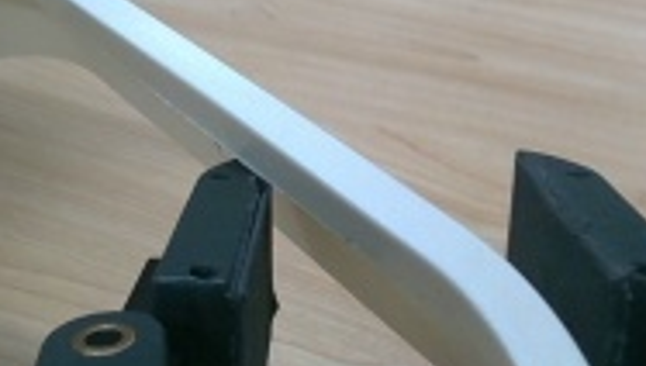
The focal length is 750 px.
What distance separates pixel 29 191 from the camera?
26.5cm

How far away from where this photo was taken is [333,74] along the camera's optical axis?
308 millimetres

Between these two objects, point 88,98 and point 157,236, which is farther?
point 88,98

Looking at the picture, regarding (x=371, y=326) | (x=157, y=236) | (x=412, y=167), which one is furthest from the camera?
(x=412, y=167)

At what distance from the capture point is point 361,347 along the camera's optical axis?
21.8 centimetres

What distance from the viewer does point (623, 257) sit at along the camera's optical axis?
7.6cm

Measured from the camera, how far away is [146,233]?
250 millimetres

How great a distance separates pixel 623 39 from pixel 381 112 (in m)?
0.12

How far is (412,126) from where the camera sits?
11.19 inches

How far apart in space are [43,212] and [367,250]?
19.2 cm

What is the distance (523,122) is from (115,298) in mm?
161

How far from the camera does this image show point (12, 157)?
277 mm

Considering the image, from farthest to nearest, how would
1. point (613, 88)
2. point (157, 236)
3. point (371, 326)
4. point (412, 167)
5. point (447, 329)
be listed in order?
point (613, 88), point (412, 167), point (157, 236), point (371, 326), point (447, 329)

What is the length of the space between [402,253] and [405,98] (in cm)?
21.4

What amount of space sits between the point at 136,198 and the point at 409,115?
0.349ft

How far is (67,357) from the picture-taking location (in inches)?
2.58

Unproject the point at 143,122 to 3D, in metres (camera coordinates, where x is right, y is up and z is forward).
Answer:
(-0.069, 0.024, 0.290)

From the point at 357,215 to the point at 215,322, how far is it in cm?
2.6

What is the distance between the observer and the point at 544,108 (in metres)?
0.29

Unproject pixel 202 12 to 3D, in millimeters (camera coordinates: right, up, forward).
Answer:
(-55, 78, 342)

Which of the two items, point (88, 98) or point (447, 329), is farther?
point (88, 98)

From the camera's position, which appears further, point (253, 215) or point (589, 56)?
point (589, 56)

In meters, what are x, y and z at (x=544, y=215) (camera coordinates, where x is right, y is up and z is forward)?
(0.027, -0.004, 0.092)
